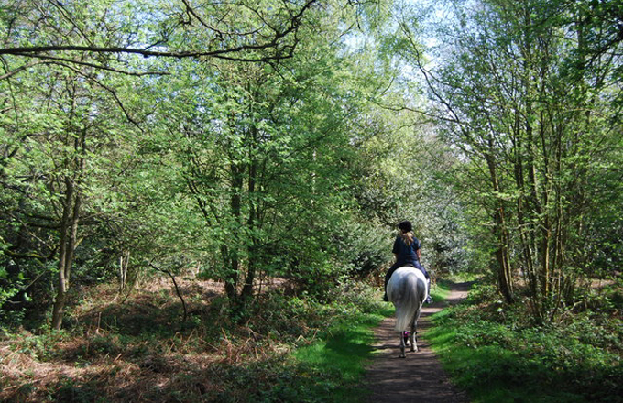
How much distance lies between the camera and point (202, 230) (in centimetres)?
888

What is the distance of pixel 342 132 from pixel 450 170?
3379 mm

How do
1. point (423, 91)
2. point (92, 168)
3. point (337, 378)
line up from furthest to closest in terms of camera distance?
point (423, 91) → point (92, 168) → point (337, 378)

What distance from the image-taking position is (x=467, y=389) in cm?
604

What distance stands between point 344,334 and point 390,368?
8.82 feet

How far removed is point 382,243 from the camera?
734 inches

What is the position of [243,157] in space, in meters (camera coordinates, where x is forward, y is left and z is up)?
(9.58, 1.59, 1.02)

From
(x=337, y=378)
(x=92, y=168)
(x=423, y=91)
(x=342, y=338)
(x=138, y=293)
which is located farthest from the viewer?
(x=138, y=293)

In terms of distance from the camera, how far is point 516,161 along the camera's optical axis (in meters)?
9.68

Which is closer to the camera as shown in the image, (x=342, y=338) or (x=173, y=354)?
(x=173, y=354)

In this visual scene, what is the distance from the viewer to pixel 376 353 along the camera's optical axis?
9.03 metres

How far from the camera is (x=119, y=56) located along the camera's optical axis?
28.5 feet

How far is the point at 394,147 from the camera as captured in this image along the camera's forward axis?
22.7m

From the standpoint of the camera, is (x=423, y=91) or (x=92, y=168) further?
(x=423, y=91)

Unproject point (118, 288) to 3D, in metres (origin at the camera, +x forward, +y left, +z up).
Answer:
(15.39, 7.24, -3.28)

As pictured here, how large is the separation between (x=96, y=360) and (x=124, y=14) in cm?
742

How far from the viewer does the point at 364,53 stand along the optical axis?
20859 millimetres

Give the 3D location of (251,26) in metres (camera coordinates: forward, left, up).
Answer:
(9.61, 1.41, 4.11)

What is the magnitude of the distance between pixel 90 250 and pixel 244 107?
8.08 meters

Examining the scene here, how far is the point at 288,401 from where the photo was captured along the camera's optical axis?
17.7 feet

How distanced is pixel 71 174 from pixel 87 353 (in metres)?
3.55

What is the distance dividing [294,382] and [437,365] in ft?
10.1
